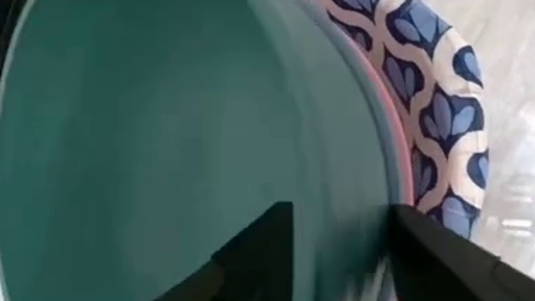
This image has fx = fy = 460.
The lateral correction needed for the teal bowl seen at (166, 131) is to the left.
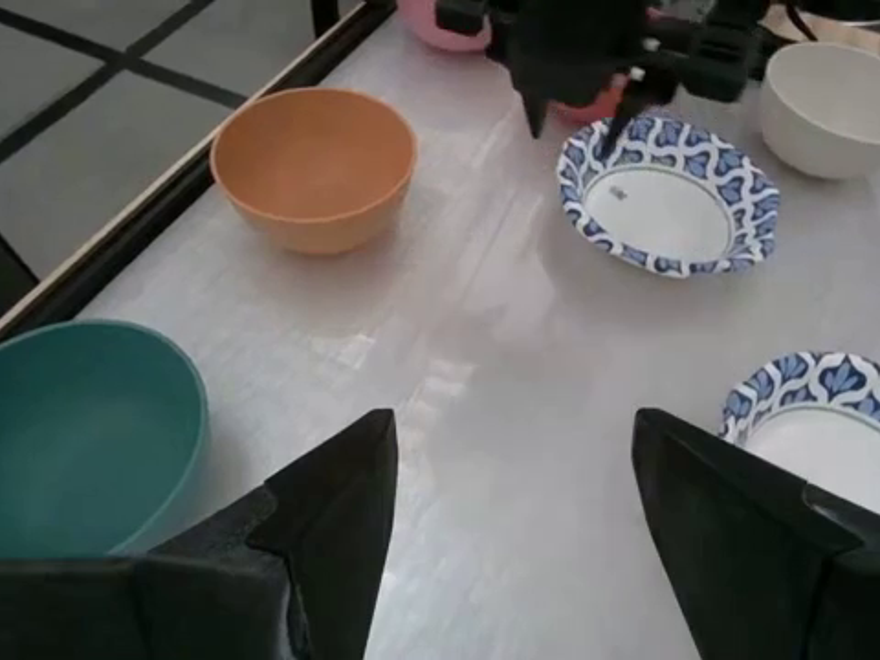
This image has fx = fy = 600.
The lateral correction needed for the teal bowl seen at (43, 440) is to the left.
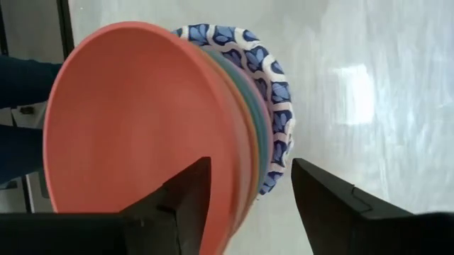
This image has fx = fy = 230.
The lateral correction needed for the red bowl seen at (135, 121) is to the left.
